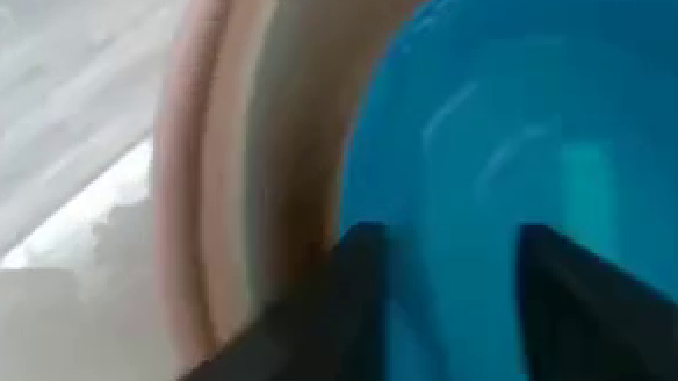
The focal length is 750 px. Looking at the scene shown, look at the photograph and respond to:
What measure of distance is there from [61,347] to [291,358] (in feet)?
0.43

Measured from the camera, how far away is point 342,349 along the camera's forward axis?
0.229 ft

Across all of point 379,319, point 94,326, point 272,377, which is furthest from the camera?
point 94,326

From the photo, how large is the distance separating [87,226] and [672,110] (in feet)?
0.44

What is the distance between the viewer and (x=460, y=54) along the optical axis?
4.72 inches

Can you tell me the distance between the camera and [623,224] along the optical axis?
0.13 m

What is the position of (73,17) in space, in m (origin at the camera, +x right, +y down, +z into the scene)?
(-0.066, -0.043, 0.187)

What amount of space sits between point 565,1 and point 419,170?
1.55 inches

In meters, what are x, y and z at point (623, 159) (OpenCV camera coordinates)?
(0.052, -0.006, 0.134)

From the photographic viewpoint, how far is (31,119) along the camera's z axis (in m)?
0.18

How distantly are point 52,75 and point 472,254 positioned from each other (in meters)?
0.12

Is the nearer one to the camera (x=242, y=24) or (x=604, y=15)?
(x=242, y=24)

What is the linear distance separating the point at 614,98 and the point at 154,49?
0.11m

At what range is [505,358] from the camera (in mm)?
119

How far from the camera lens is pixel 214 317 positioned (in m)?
0.10

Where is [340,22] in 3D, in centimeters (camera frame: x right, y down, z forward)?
(0.0, -2.6, 11.5)

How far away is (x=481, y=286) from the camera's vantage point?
12.2 cm

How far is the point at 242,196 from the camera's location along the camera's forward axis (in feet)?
0.31

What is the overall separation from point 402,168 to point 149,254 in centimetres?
9.3

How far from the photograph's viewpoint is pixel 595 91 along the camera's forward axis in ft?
0.43

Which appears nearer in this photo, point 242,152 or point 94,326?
point 242,152

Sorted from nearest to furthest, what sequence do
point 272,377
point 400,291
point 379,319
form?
point 272,377 → point 379,319 → point 400,291
